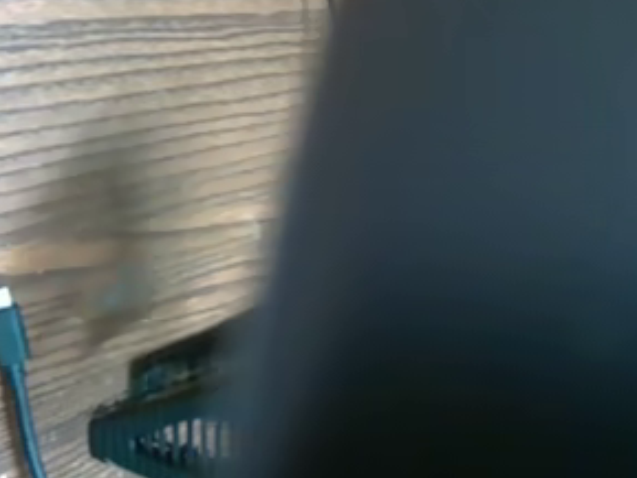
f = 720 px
what is distance of pixel (62, 115) to the camera
280 millimetres
How much distance lies between pixel (256, 168) and pixel (104, 355), point to point?
128 millimetres
How much farther than pixel (104, 355) is pixel (272, 115) from the camera?
83 millimetres
nearer the camera? pixel (256, 168) or pixel (190, 421)
pixel (190, 421)
How far back from the lens is pixel (203, 109)?
347 millimetres
distance camera pixel (34, 421)
286 millimetres
